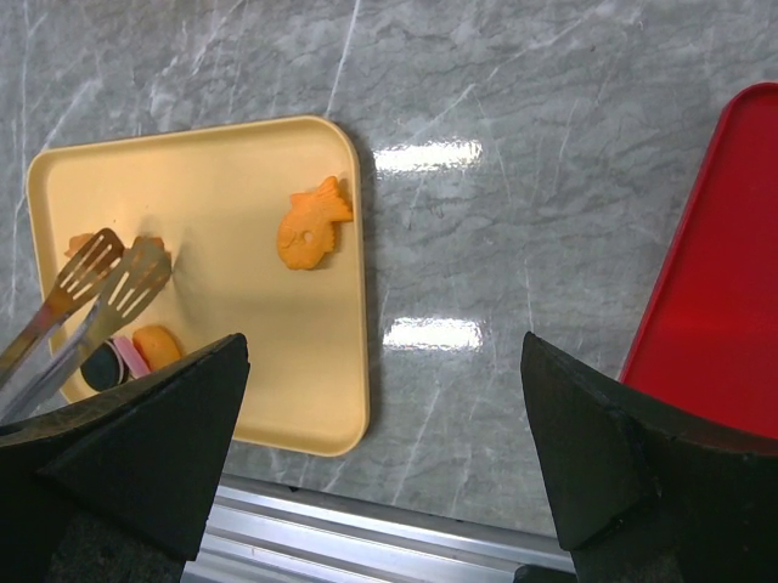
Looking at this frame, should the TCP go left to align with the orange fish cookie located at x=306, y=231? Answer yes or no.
Yes
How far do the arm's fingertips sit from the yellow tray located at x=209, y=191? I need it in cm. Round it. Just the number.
24
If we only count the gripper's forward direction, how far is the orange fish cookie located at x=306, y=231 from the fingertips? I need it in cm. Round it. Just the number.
13
